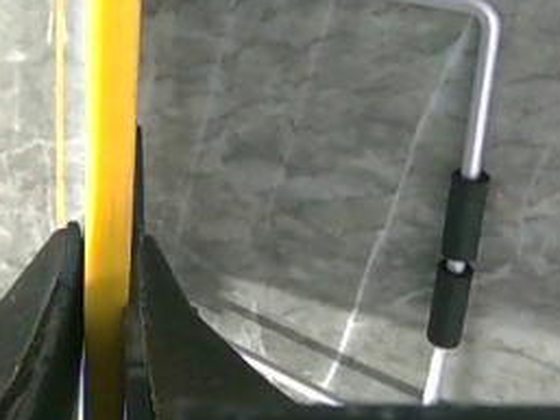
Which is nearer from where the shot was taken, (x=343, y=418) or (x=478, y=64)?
(x=343, y=418)

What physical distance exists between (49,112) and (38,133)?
0.018m

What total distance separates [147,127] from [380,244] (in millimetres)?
102

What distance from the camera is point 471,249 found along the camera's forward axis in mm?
271

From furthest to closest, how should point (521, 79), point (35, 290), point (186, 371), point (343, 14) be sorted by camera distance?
point (343, 14)
point (521, 79)
point (35, 290)
point (186, 371)

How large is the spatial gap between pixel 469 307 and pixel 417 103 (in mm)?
69

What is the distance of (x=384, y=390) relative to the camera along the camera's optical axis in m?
0.323

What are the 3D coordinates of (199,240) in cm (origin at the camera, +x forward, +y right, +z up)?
(34.4, -3.3, -1.2)

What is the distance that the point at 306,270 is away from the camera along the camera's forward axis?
0.318m

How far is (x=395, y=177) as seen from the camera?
276 mm

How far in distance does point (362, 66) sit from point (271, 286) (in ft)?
0.339

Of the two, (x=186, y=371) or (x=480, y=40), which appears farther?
(x=480, y=40)

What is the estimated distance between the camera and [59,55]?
34.2 centimetres

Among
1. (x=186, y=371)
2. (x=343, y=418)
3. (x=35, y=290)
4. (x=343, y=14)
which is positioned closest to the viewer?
(x=343, y=418)

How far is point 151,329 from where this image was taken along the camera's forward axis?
9.8cm

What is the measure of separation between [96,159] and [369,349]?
0.231 meters

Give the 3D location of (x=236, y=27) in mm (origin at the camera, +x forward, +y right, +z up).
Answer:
(284, -15, 61)

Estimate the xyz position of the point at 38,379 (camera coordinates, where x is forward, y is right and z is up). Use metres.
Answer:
(0.087, -0.025, -0.018)

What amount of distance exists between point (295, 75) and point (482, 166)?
6.5 centimetres

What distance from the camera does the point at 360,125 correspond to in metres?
0.274

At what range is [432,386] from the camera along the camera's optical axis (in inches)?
12.10

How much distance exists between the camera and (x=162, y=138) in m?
0.330

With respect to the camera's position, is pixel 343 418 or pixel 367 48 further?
pixel 367 48
